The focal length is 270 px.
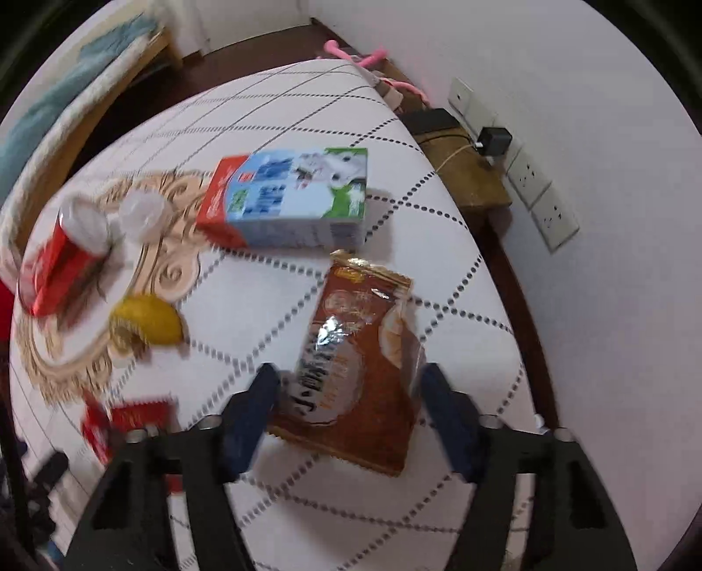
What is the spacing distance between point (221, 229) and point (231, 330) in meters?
0.05

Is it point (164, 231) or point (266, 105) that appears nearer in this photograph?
point (164, 231)

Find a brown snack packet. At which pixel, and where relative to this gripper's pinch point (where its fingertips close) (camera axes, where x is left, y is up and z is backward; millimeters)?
(356, 352), offset (-1, 17, 34)

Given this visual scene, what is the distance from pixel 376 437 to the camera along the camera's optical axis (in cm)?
8.7

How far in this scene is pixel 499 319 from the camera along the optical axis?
0.381ft

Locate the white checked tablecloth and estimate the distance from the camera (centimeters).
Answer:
(272, 110), 17.4 centimeters

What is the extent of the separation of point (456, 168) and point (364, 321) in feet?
1.49

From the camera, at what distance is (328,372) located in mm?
93

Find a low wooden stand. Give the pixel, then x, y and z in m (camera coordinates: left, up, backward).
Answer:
(470,176), at (-0.220, 0.221, -0.423)

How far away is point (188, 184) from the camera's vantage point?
0.503 feet

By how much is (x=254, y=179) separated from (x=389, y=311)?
0.08 m

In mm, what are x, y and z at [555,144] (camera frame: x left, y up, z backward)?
(-343, 255, -298)

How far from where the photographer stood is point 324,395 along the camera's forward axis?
0.09m

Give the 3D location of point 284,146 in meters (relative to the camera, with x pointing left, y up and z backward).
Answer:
(0.043, 0.101, -0.157)

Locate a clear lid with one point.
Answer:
[143,215]

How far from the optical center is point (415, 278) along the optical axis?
12.4cm

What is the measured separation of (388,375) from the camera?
0.306 ft

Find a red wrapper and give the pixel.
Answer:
[132,417]

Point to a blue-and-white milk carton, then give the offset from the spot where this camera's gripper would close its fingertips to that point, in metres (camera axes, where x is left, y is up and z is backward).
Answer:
[285, 198], offset (0.028, 0.078, 0.022)

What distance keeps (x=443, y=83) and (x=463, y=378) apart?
72.3 cm

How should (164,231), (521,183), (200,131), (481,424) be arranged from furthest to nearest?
1. (521,183)
2. (200,131)
3. (164,231)
4. (481,424)

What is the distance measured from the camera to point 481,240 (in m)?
0.61

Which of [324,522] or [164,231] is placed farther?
[164,231]
